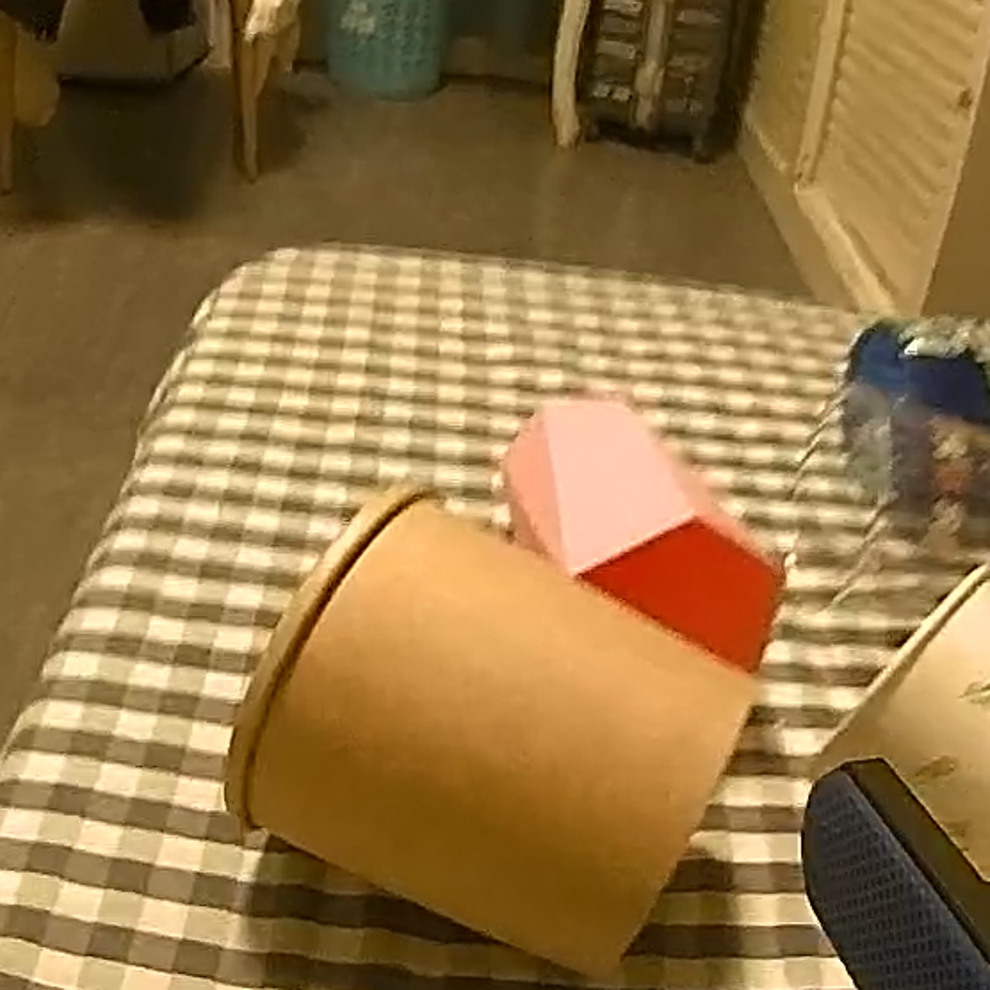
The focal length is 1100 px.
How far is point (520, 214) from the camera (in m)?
1.929
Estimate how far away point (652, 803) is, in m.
0.187
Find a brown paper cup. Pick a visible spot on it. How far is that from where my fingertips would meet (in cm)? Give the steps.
Where the fingertips would meet: pixel (352, 739), depth ~ 13.1 cm
Brown paper cup: pixel (456, 725), depth ~ 19.8 cm
Ahead = object depth - fingertip depth = 19.8 - 13.1 = 6.7 cm
Right of the fingertips ~ 1.9 cm
Down from the fingertips ~ 1.5 cm
Distance = sqrt(ahead**2 + right**2 + down**2) = sqrt(6.7**2 + 1.9**2 + 1.5**2) = 7.1 cm
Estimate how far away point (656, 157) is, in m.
2.252
